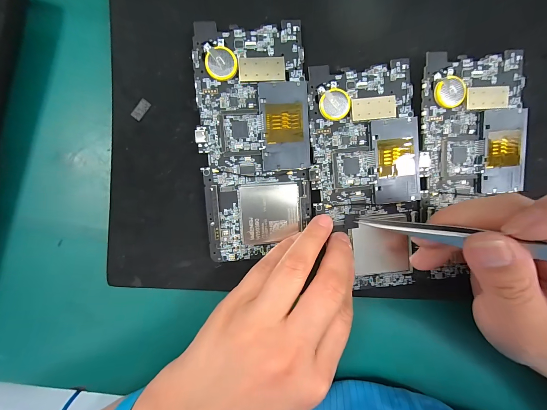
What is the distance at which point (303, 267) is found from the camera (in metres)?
0.14

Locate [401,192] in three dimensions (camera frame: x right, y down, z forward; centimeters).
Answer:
(8.9, -0.9, 17.7)

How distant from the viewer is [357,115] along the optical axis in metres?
0.17

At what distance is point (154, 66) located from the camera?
0.560 feet

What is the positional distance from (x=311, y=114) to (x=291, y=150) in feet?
0.09

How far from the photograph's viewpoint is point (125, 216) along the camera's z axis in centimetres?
17.9

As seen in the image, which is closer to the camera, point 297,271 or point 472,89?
point 297,271

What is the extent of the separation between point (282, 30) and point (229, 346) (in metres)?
0.19

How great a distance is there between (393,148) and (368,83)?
0.05 metres

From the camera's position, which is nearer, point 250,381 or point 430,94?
point 250,381

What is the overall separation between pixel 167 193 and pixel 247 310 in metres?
0.10

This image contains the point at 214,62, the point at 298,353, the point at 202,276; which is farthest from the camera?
the point at 202,276

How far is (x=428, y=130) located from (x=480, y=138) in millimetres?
38

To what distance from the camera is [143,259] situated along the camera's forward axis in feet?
0.59

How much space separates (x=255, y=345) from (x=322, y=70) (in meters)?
0.17

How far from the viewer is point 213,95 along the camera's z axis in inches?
6.61

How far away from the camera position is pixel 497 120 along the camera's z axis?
0.18 m

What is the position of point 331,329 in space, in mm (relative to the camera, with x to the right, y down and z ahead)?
(32, 69, 140)

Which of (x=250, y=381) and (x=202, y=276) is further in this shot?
(x=202, y=276)

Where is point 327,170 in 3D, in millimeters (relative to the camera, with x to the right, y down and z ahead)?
(38, -24, 178)

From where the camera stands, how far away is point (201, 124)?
0.555 feet

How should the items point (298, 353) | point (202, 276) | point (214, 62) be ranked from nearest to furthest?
point (298, 353), point (214, 62), point (202, 276)

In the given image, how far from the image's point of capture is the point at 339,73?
17.2 centimetres
